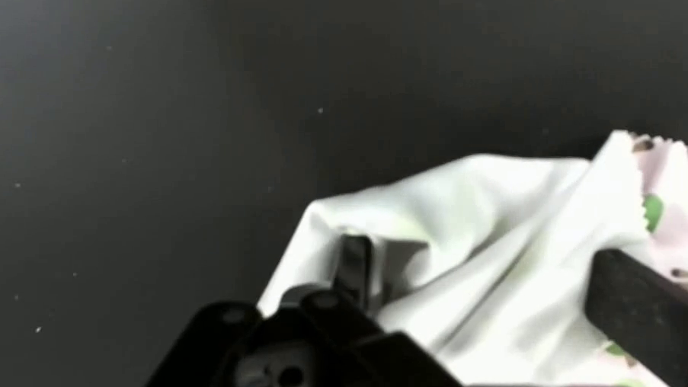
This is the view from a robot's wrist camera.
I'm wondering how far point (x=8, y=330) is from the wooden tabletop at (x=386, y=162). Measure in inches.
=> This image doesn't seem to have a wooden tabletop in it.
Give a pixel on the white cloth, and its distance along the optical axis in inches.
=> (x=515, y=228), 6.0 inches
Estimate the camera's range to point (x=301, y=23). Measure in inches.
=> Around 5.7 inches
